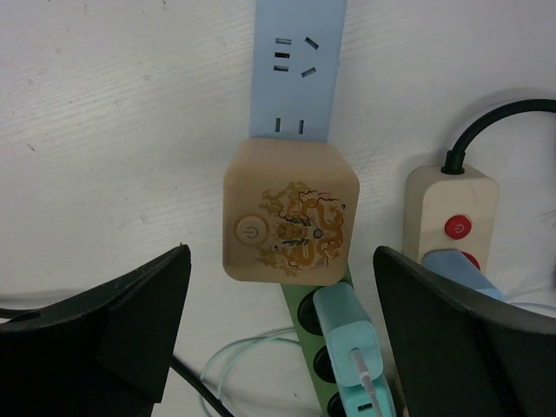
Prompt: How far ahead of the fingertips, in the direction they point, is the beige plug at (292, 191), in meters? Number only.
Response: 0.013

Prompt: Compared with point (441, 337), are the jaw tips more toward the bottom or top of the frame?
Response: top

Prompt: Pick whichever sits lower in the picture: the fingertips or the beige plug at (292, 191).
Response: the fingertips

